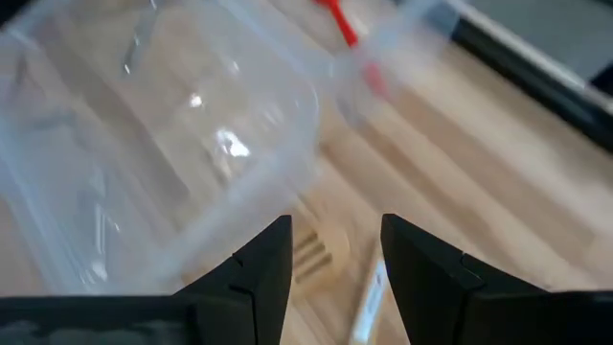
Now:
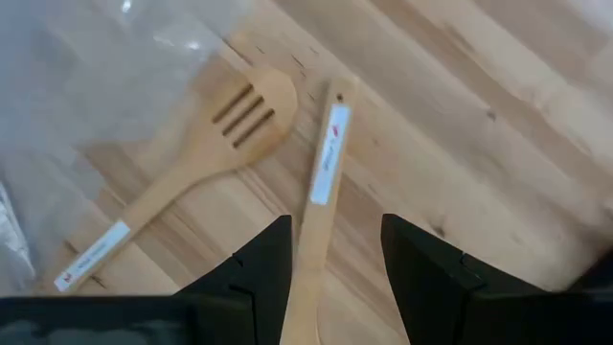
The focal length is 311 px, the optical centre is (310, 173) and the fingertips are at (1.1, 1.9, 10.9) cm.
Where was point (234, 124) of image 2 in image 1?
[299, 262]
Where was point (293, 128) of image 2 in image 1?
[346, 272]
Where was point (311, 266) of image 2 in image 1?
out of view
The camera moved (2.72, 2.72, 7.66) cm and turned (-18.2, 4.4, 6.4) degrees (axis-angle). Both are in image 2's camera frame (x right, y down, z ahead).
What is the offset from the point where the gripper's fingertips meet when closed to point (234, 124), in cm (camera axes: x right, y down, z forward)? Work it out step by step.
Match in image 1: (299, 262)
Lens distortion: small
Corrected for the turn = (299, 262) rotated by (18.2, -4.4, -6.4) degrees = (280, 163)
Disparity in x = 280 - 234 = 46 px
Pixels from centre = 280 - 310 = -30 px
Depth = (focal length * move right - pixels from centre * move ahead) / disparity = (311 * 2.72 - (-30) * 7.66) / 46 = (845.92 - (-229.8)) / 46 = 1075.72 / 46 = 23.4 cm
Right of the camera = (x - centre x) * depth / focal length = (234 - 310) * 23.4 / 311 = -5.7 cm
Down from the camera = (y - centre y) * depth / focal length = (124 - 173) * 23.4 / 311 = -3.7 cm
From the fingertips = (right, down, depth) - fingertips = (-5.7, -3.7, 23.4) - (1.1, 1.9, 10.9) = (-6.8, -5.6, 12.5) cm
Between the fingers? no
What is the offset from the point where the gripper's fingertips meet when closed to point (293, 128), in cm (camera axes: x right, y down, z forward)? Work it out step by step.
Match in image 1: (346, 272)
Lens distortion: small
Corrected for the turn = (346, 272) rotated by (18.2, -4.4, -6.4) degrees = (326, 167)
Disparity in y = 167 - 128 = 39 px
Pixels from centre = 167 - 173 = -6 px
Depth = (focal length * move down - pixels from centre * move ahead) / disparity = (311 * 2.72 - (-6) * 7.66) / 39 = (845.92 - (-45.96)) / 39 = 891.88 / 39 = 22.9 cm
Right of the camera = (x - centre x) * depth / focal length = (293 - 310) * 22.9 / 311 = -1.3 cm
Down from the camera = (y - centre y) * depth / focal length = (128 - 173) * 22.9 / 311 = -3.3 cm
From the fingertips = (right, down, depth) - fingertips = (-1.3, -3.3, 22.9) - (1.1, 1.9, 10.9) = (-2.4, -5.2, 12.0) cm
Between the fingers? no
